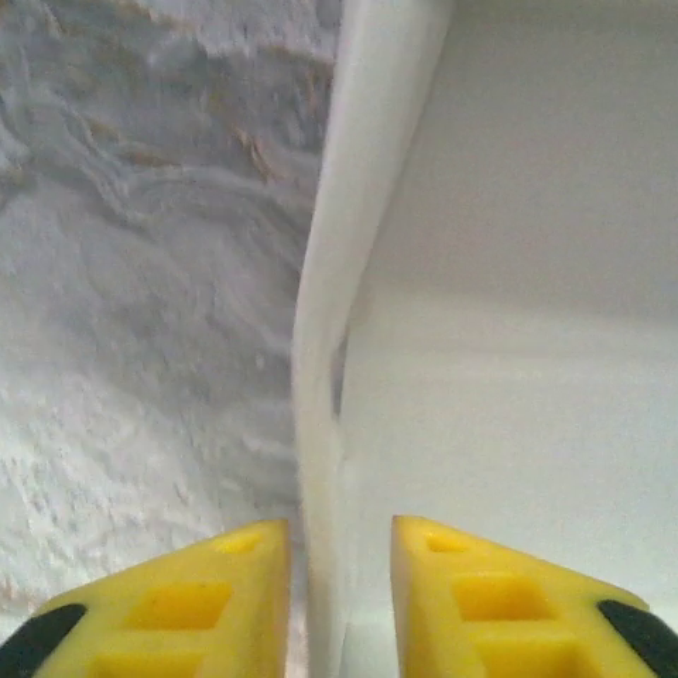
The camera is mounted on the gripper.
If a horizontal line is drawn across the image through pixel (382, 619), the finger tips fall above it.
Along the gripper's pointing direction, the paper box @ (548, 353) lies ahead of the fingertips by 5.6 cm.
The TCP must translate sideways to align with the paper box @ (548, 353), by 5.3 cm to the right.
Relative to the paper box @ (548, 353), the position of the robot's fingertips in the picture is lower.
